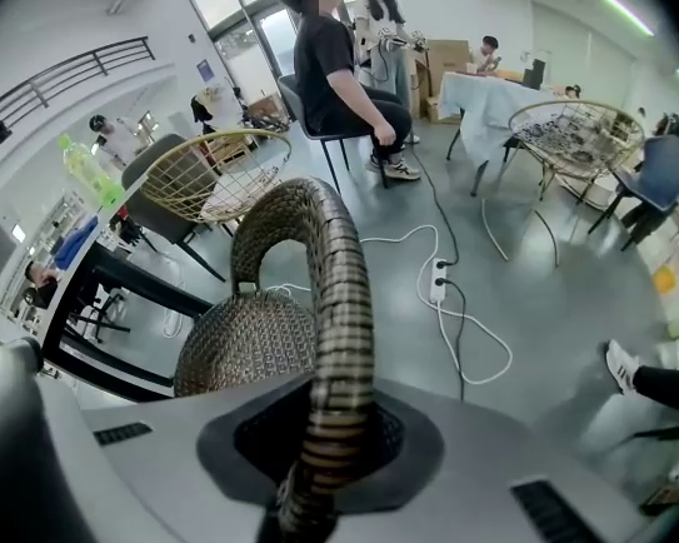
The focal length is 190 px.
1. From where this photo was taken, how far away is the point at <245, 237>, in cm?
33.2 cm
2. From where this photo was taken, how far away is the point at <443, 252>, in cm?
84.4 cm
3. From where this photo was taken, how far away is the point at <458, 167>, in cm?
120.9 cm
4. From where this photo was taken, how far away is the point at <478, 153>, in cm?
77.6 cm
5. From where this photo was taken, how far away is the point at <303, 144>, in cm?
228.6 cm
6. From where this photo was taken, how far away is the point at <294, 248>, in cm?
108.1 cm
